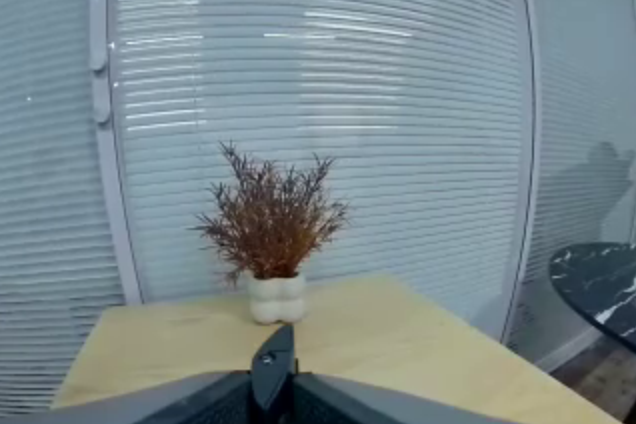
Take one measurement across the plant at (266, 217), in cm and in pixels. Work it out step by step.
True span ≈ 19.3 cm
Opposite edges: (217, 211), (340, 227)
Span in the image = √((340 - 217)² + (227 - 211)²) = 124 px
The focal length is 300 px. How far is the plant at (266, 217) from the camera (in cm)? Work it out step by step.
Depth = focal length · true span / span in the image = 300 · 19.3 / 124 = 46.7 cm
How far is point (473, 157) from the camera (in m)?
0.691
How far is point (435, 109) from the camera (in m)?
0.639
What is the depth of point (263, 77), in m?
0.551
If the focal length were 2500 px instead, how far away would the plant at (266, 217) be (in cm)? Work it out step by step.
Depth = focal length · true span / span in the image = 2500 · 19.3 / 124 = 389.1 cm
